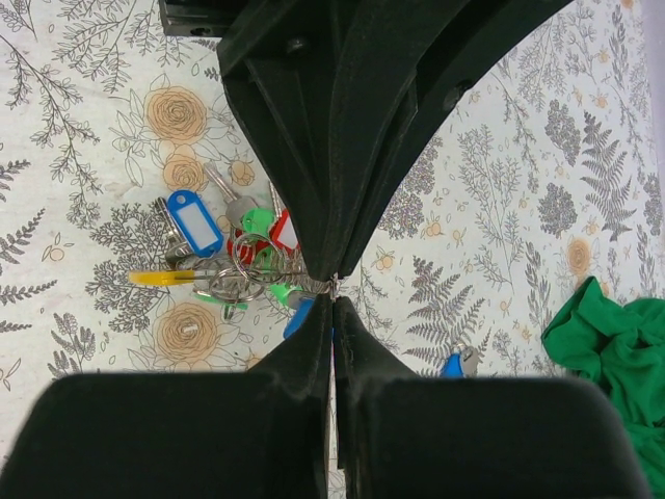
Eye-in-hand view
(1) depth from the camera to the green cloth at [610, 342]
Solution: Depth: 0.430 m.
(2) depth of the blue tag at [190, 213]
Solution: Depth: 0.271 m.
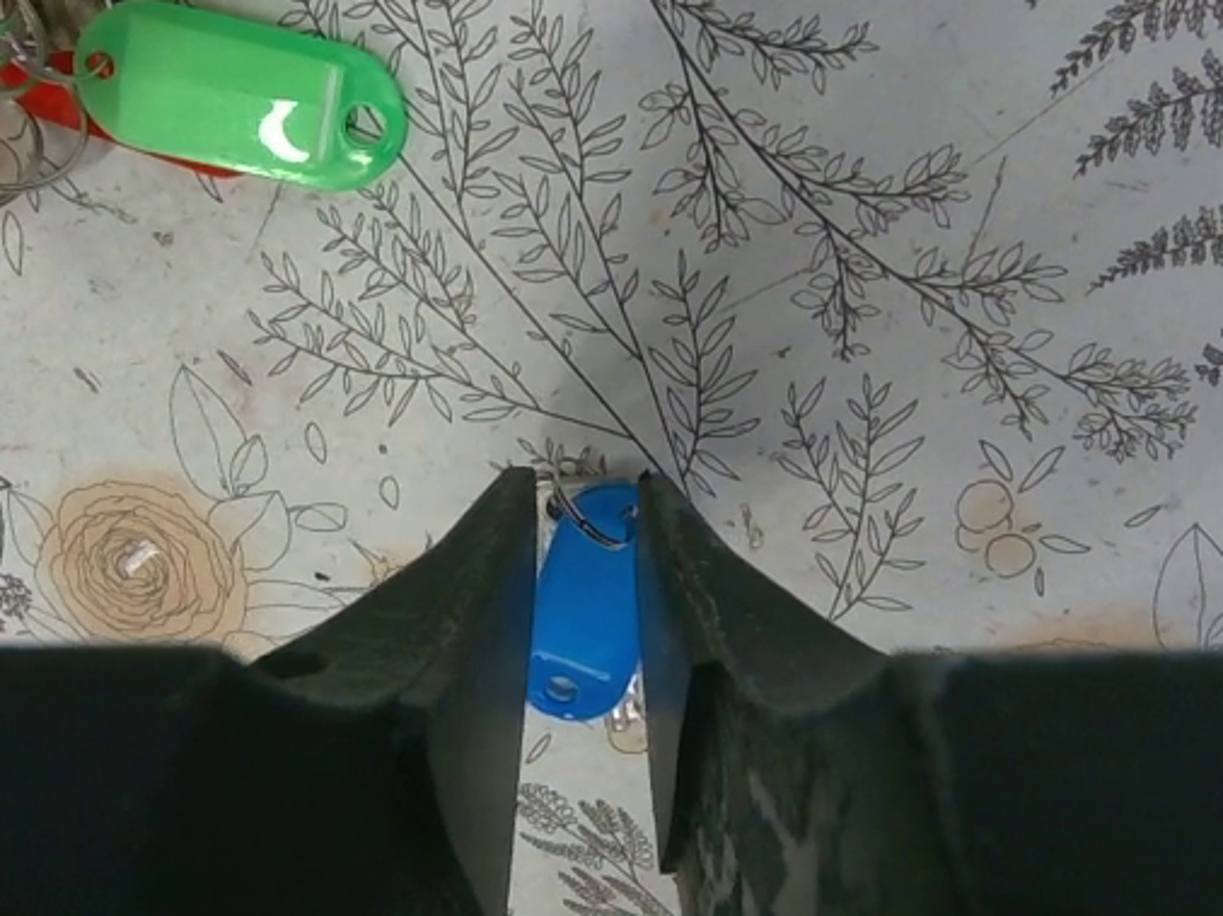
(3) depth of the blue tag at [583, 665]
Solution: Depth: 0.166 m.
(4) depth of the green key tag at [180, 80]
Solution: Depth: 0.139 m.
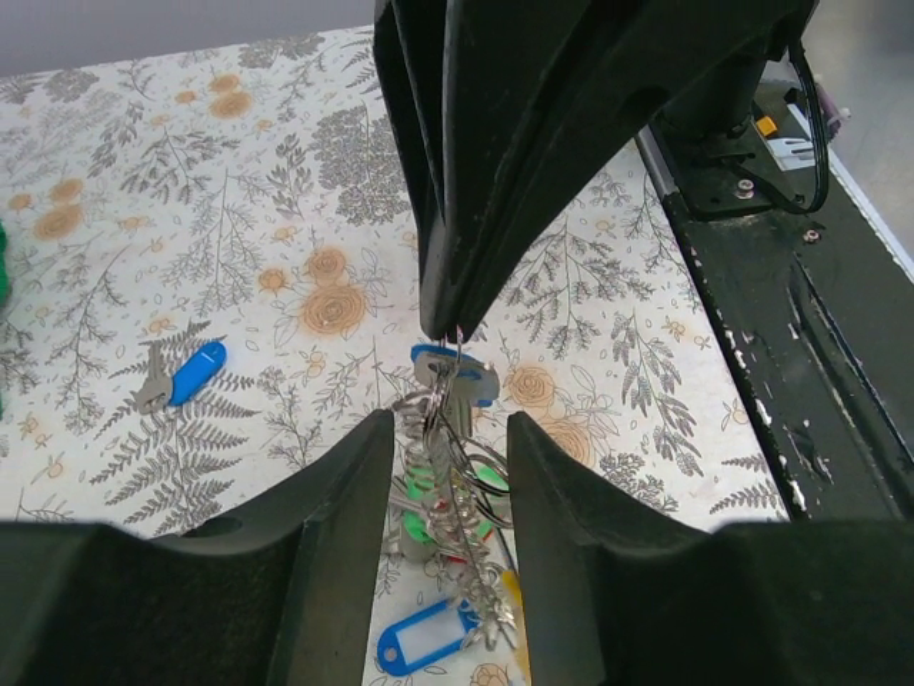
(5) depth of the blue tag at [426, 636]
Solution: Depth: 0.256 m.
